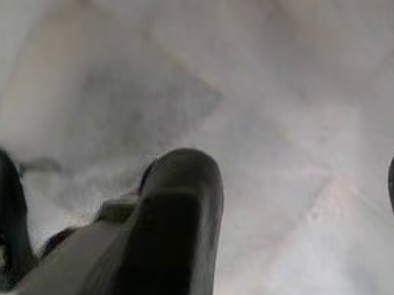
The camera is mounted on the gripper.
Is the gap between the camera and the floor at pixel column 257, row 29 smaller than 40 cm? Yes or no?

no

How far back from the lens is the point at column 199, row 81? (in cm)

That's 60.7 cm.

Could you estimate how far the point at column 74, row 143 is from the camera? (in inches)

Depth: 25.1 in.

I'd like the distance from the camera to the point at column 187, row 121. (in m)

It's roughly 0.617 m from the lens.

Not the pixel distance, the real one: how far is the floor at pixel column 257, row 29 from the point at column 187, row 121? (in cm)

Looks like 14.6 cm.

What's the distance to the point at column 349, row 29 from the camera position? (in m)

0.577 m or so.

